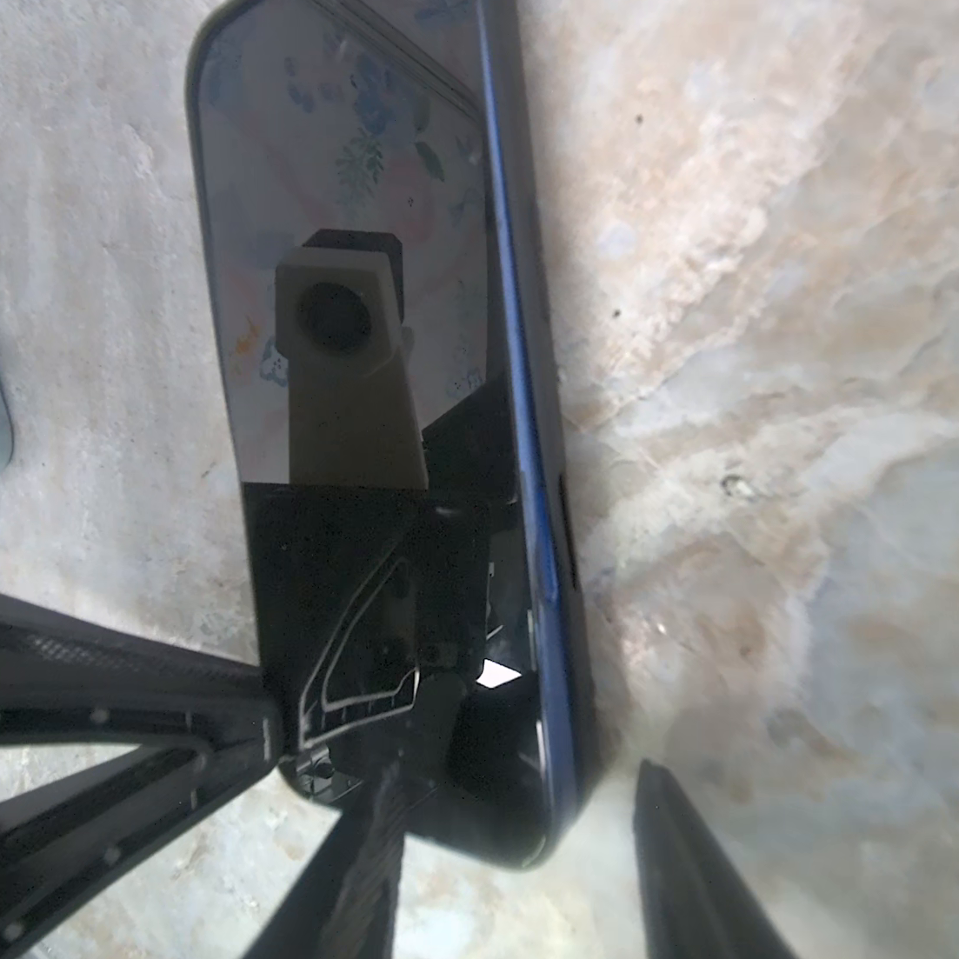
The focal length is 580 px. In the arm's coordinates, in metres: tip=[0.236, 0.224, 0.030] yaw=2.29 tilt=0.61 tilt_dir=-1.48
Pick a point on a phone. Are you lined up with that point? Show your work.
Phone: at (356, 108)
Where the gripper would land, going straight down: (538, 768)
Gap right in the picture ≈ -0.036 m
Gap up in the picture ≈ 0.108 m
Picture right, in the arm's axes = (cos(yaw), sin(yaw)) = (cos(2.29), sin(2.29)) = (-0.659, 0.752)
Picture up, in the arm's axes = (-sin(yaw), cos(yaw)) = (-0.752, -0.659)
Move = gap right × picture right + gap up × picture up = -0.036 × (-0.659, 0.752) + 0.108 × (-0.752, -0.659) = (-0.057, -0.098) m
Target = tip + move = (0.236, 0.224) + (-0.057, -0.098) = (0.179, 0.126) m
Length of the move = √((-0.057)² + (-0.098)²) = 0.113 m
Lined up (within 0.02 m)? 0.113 ≥ 0.02, so no
